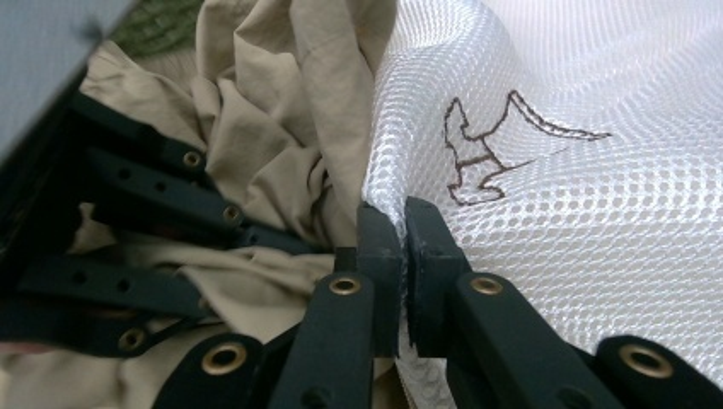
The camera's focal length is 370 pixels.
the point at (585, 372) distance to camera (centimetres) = 5.0
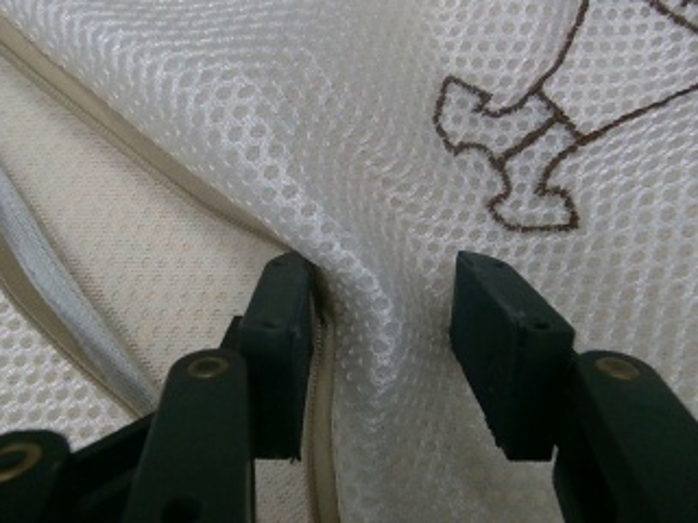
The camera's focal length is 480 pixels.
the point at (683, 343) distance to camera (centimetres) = 10.0
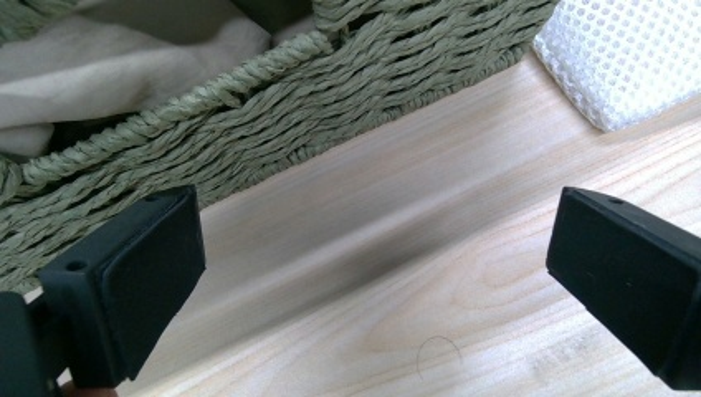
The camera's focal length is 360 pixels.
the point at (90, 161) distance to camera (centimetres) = 9.3
